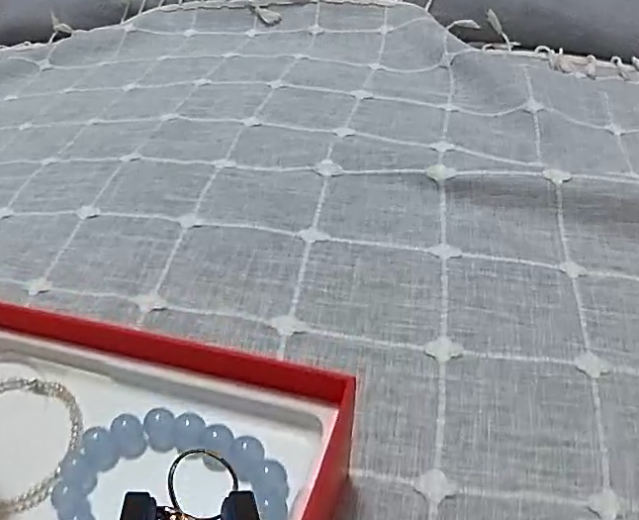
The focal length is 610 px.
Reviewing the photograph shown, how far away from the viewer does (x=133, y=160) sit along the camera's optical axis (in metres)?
0.420

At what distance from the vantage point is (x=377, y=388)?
10.15 inches

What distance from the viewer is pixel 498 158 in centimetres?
41.3

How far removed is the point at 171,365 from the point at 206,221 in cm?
15.6

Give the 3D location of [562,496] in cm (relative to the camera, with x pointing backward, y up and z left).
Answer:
(-21.3, -8.6, -9.9)

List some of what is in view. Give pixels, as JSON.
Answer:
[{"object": "blue bead bracelet", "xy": [136, 451]}, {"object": "pearl bracelet", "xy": [4, 446]}, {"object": "gold ring", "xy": [202, 477]}]

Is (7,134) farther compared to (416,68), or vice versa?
(416,68)

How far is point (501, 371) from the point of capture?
10.33 inches

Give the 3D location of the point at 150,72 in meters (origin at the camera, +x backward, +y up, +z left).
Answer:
(-0.562, 0.186, 0.156)

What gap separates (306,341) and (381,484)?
0.264ft

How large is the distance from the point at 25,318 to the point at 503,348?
209 mm

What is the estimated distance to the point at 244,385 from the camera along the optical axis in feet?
0.664

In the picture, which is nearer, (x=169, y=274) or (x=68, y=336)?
(x=68, y=336)

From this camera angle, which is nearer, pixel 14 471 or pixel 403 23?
pixel 14 471

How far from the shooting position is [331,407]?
0.195m

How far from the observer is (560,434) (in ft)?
0.771

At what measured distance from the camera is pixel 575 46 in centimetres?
56.4

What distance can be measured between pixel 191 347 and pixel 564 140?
341mm
